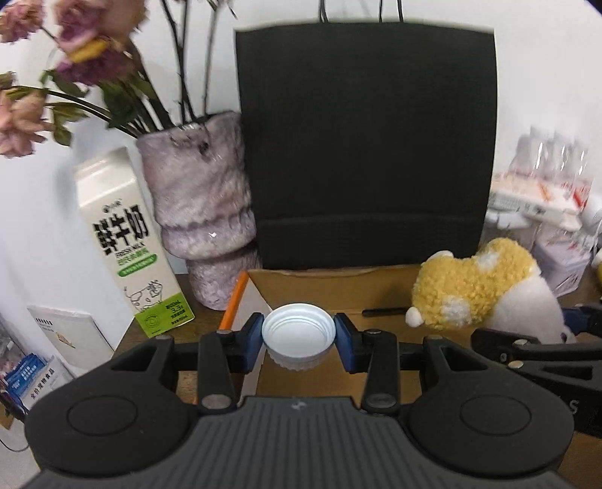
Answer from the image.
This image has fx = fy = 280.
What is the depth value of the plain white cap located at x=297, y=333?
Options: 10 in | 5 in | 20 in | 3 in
5 in
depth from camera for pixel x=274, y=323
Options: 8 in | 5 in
5 in
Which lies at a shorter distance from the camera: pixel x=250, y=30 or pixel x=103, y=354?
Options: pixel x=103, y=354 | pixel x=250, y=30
pixel x=250, y=30
